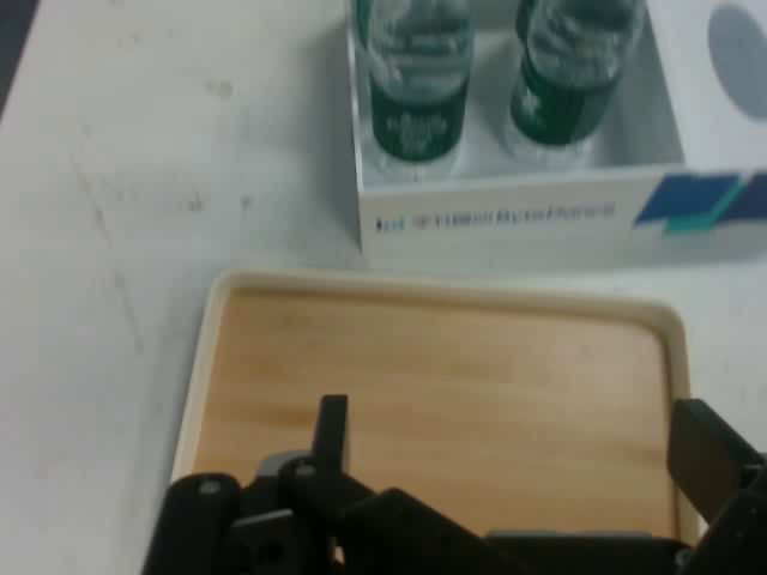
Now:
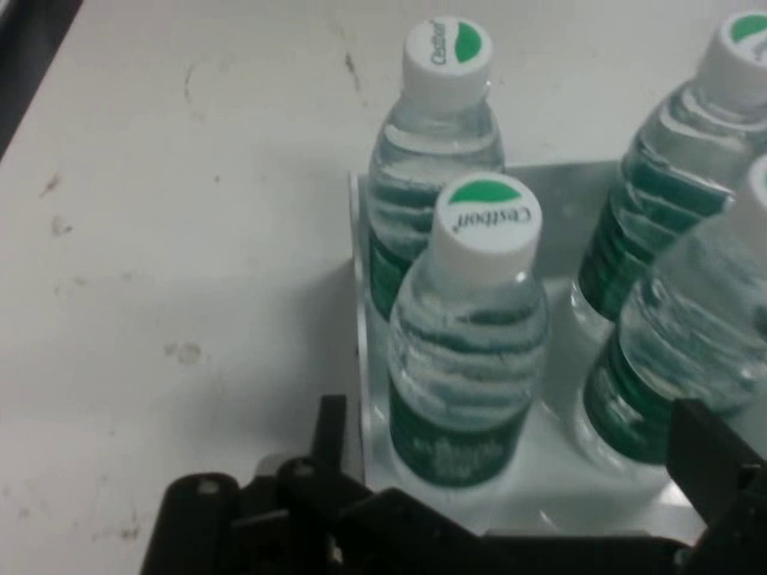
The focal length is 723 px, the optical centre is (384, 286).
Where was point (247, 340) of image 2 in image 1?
[267, 81]
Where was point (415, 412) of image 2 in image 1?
[387, 92]
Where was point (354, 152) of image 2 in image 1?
out of view
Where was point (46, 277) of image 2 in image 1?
[108, 35]
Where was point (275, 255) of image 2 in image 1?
[284, 18]
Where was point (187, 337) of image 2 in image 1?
[221, 78]
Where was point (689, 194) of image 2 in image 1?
out of view
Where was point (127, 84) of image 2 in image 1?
out of view
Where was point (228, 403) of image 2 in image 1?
[255, 124]
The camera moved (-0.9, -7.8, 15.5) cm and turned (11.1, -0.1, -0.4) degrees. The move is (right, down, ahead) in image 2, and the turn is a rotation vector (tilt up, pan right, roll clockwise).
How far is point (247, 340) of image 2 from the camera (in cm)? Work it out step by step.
Same point in image 1: (267, 81)
Lens distortion: small
Without the rotation = (267, 81) rotated by (-11.1, 0.1, 0.4) degrees = (273, 225)
Disparity in y = 225 - 340 = -115 px
Pixels from centre = 225 - 286 = -61 px
Depth = (focal length · move down - pixels from centre · move ahead) / disparity = (723 · (-7.8) - (-61) · 15.5) / (-115) = (-5639.4 - (-945.5)) / (-115) = -4693.9 / (-115) = 40.8 cm
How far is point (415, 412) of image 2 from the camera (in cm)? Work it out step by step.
Same point in image 1: (387, 92)
Lens distortion: small
Without the rotation = (387, 92) rotated by (-11.1, 0.1, 0.4) degrees = (389, 236)
Disparity in y = 236 - 412 = -176 px
Pixels from centre = 236 - 286 = -50 px
Depth = (focal length · move down - pixels from centre · move ahead) / disparity = (723 · (-7.8) - (-50) · 15.5) / (-176) = (-5639.4 - (-775)) / (-176) = -4864.4 / (-176) = 27.6 cm
